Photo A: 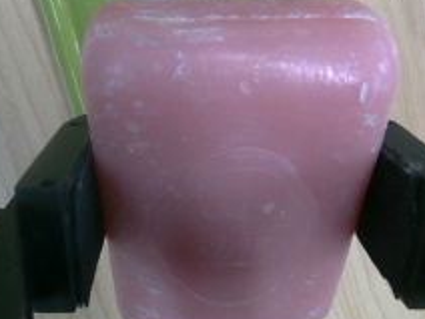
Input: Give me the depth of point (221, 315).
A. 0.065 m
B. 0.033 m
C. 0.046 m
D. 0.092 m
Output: D.
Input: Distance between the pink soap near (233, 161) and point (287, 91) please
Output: 0.015 m
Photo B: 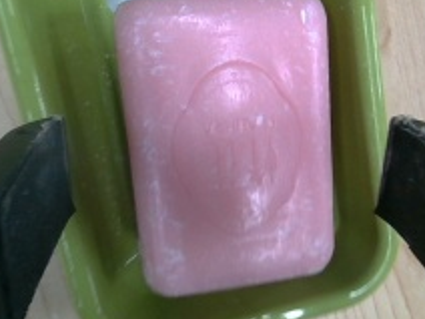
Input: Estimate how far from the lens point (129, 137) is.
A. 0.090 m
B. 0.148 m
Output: A.
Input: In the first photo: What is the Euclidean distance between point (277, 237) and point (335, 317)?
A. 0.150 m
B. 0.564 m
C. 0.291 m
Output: A.
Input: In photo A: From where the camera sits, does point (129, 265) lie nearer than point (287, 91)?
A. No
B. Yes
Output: A.
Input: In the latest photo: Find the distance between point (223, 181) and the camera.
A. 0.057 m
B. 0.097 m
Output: B.
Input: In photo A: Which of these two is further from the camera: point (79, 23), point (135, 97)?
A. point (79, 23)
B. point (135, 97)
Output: A.
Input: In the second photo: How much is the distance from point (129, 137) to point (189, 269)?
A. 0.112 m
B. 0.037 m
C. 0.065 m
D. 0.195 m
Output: B.
